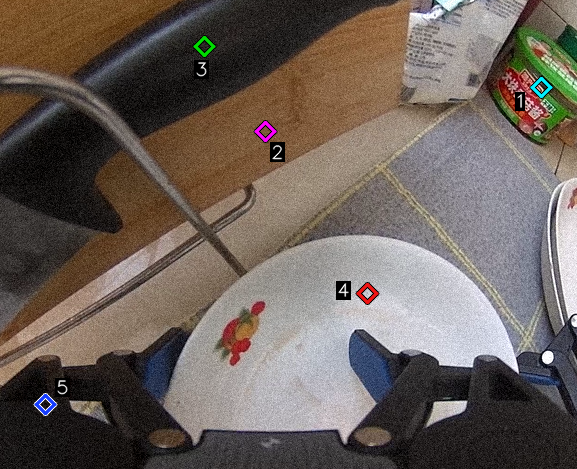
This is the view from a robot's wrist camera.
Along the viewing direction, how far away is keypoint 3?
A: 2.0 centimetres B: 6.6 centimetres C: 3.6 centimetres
B: 6.6 centimetres
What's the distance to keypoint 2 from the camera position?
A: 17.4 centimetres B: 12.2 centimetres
B: 12.2 centimetres
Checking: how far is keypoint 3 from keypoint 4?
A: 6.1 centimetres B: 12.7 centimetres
B: 12.7 centimetres
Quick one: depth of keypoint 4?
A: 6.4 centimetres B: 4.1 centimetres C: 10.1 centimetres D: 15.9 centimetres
D: 15.9 centimetres
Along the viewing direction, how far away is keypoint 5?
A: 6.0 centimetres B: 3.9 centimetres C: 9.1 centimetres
A: 6.0 centimetres
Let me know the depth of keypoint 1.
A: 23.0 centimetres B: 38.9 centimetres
A: 23.0 centimetres
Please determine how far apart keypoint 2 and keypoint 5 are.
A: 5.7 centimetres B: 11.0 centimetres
B: 11.0 centimetres
